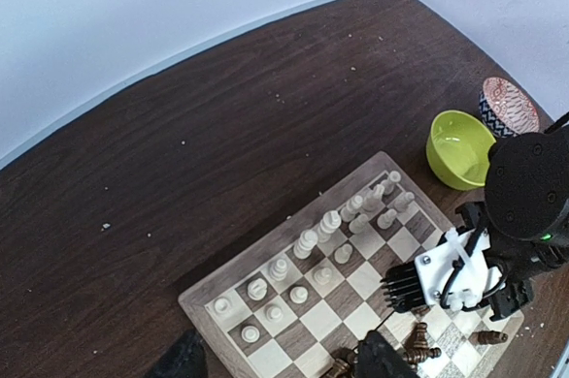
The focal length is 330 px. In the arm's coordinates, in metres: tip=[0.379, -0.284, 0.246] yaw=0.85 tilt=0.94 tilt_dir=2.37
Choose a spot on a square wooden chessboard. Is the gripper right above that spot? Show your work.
Square wooden chessboard: pixel (282, 366)
Spot straight below the gripper: (263, 346)
Error right in the picture ≈ 0.017 m
Error up in the picture ≈ -0.020 m
Picture right, in the arm's axes = (cos(yaw), sin(yaw)) = (cos(0.85), sin(0.85)) = (0.660, 0.751)
Picture up, in the arm's axes = (-sin(yaw), cos(yaw)) = (-0.751, 0.660)
Move = error right × picture right + error up × picture up = 0.017 × (0.660, 0.751) + (-0.020) × (-0.751, 0.660) = (0.026, 0.000) m
Target = tip + move = (0.379, -0.284) + (0.026, 0.000) = (0.405, -0.284) m
Distance to move = √(0.026² + 0.000²) = 0.026 m
Lined up (within 0.02 m)? 0.026 ≥ 0.02, so no
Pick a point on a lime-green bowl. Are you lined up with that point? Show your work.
Lime-green bowl: pixel (460, 141)
Spot straight below the gripper: (263, 346)
Error right in the picture ≈ 0.271 m
Error up in the picture ≈ 0.252 m
Picture right, in the arm's axes = (cos(yaw), sin(yaw)) = (cos(0.85), sin(0.85)) = (0.660, 0.751)
Picture up, in the arm's axes = (-sin(yaw), cos(yaw)) = (-0.751, 0.660)
Move = error right × picture right + error up × picture up = 0.271 × (0.660, 0.751) + 0.252 × (-0.751, 0.660) = (-0.010, 0.370) m
Target = tip + move = (0.379, -0.284) + (-0.010, 0.370) = (0.369, 0.086) m
Distance to move = √((-0.010)² + 0.370²) = 0.370 m
Lined up (within 0.02 m)? 0.370 ≥ 0.02, so no
